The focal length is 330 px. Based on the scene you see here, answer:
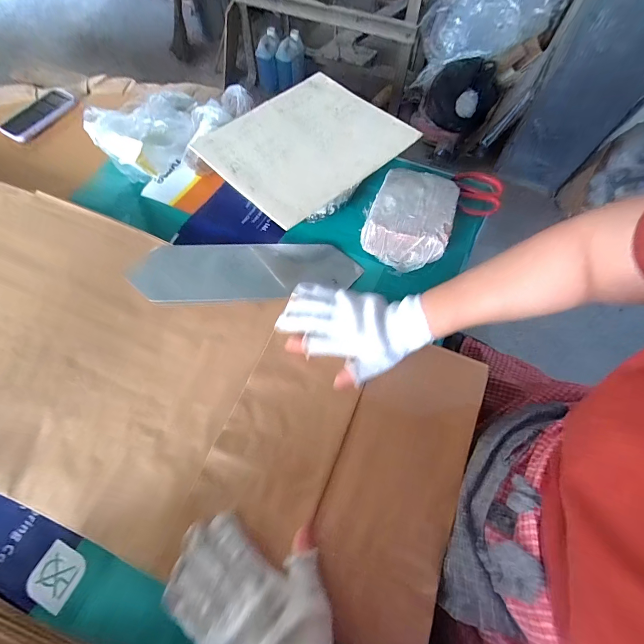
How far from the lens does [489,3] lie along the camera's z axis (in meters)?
1.395

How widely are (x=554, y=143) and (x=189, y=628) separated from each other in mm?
1664

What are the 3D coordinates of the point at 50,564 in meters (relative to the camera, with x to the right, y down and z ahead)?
(-0.291, 0.260, 0.328)

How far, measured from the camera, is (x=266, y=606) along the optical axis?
286 millimetres

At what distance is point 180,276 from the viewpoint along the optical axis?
47.8cm

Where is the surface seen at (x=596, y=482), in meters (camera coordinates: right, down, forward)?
(0.170, 0.100, 0.205)

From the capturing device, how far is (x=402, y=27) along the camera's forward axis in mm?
1423

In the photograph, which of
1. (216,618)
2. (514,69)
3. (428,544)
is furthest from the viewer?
(514,69)

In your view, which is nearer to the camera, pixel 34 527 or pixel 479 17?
pixel 34 527

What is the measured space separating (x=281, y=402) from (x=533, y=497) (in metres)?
0.262

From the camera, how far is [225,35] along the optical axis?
1.774 meters

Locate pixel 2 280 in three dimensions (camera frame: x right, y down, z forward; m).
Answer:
(-0.450, -0.057, 0.447)

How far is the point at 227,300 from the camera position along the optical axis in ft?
1.533

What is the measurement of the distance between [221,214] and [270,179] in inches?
4.53

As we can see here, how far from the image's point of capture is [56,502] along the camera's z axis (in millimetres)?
338

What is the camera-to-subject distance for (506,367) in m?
0.519

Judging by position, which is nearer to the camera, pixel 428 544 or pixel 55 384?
pixel 428 544

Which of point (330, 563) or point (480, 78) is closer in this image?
point (330, 563)

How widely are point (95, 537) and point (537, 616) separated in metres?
0.410

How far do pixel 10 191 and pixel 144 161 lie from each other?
232 millimetres

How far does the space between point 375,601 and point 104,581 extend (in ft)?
0.907

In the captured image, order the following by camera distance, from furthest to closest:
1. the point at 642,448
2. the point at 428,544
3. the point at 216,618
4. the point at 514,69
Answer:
the point at 514,69
the point at 428,544
the point at 216,618
the point at 642,448

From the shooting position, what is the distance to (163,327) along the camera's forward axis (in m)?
0.451
